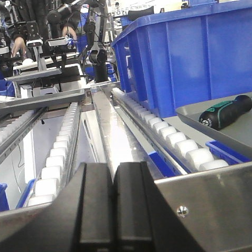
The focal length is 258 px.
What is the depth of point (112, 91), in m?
1.047
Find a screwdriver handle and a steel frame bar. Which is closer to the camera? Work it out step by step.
Screwdriver handle: pixel (224, 111), depth ≈ 33.1 cm
Steel frame bar: pixel (234, 205), depth ≈ 19.0 cm
Compare the depths: 19.0 < 33.1
Closer: steel frame bar
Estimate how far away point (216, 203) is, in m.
0.189
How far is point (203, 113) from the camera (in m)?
0.332
